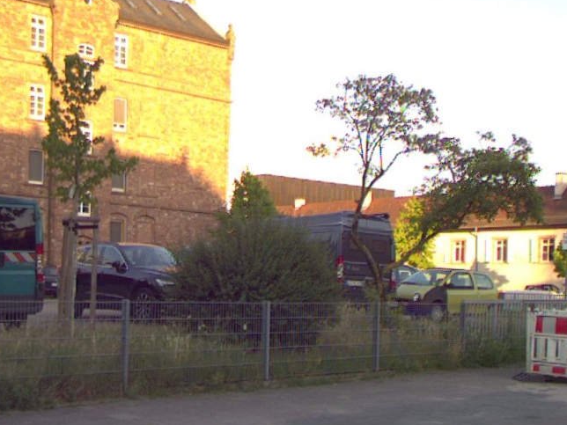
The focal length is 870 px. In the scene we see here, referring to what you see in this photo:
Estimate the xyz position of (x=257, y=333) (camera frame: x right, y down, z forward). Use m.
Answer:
(-0.43, 1.86, 13.98)

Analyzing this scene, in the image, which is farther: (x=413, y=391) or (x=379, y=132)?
(x=379, y=132)

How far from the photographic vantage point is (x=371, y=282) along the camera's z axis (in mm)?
17479

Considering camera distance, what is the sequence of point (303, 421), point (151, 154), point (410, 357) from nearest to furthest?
1. point (303, 421)
2. point (410, 357)
3. point (151, 154)

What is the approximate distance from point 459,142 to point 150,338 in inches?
396

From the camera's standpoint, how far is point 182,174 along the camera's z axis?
194ft

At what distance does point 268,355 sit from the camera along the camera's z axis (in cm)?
1215

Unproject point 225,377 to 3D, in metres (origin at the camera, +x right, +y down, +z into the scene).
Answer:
(-0.76, 2.08, 11.44)

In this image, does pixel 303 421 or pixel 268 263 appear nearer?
pixel 303 421

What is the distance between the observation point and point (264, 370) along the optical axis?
12110 millimetres

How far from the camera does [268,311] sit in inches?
546

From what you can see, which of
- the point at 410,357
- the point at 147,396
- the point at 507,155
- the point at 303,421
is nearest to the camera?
the point at 303,421

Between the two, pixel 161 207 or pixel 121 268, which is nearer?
pixel 121 268

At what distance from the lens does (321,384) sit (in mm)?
12007

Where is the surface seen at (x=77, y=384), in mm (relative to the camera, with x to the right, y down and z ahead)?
(-2323, 1877, 9612)

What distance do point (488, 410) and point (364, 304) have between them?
7212mm

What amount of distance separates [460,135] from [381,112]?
12.9 feet

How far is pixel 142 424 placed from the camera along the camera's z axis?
829cm

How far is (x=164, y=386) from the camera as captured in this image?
10.5m

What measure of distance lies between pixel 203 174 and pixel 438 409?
167 ft

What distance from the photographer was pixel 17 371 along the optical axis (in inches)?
366

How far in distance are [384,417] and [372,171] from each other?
8415mm

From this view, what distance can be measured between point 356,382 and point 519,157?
5355 millimetres
